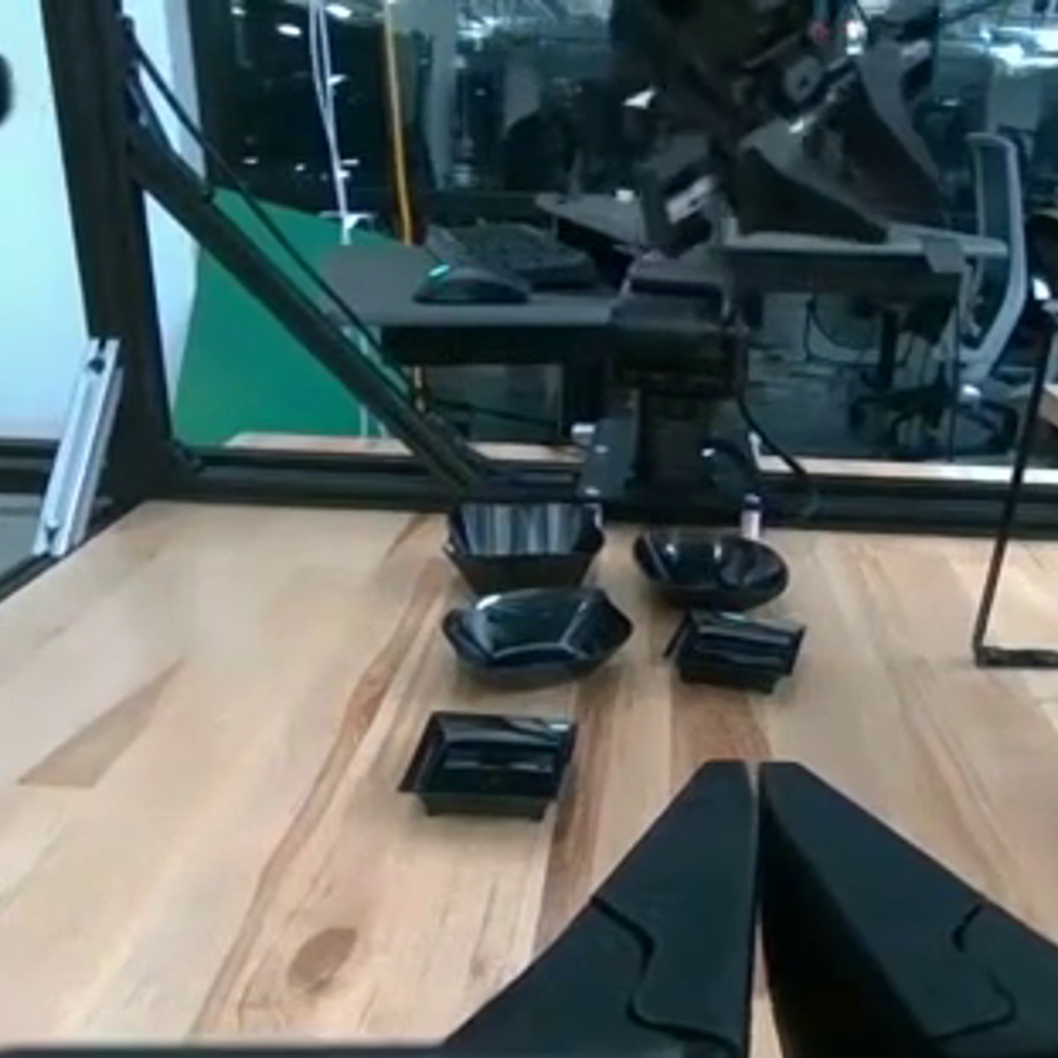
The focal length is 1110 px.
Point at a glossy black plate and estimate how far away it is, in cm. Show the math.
Location: (539, 641)
Edges: (447, 637), (627, 637)
Size in the image = 627 - 447 = 180 px
True size: about 8.5 cm
Distance = focal length * true size / size in the image = 1110 * 8.5 / 180 = 52.4 cm
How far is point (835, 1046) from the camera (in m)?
0.075
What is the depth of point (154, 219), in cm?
74.1
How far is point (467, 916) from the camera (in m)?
0.365
